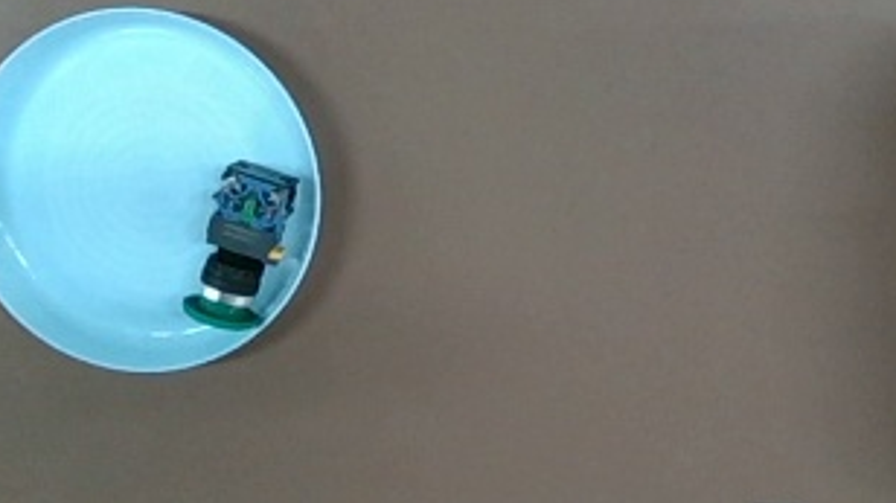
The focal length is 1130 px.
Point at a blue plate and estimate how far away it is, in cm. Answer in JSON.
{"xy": [100, 138], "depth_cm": 57.3}
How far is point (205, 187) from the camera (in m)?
0.573
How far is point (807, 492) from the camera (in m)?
0.575
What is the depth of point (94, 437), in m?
0.593
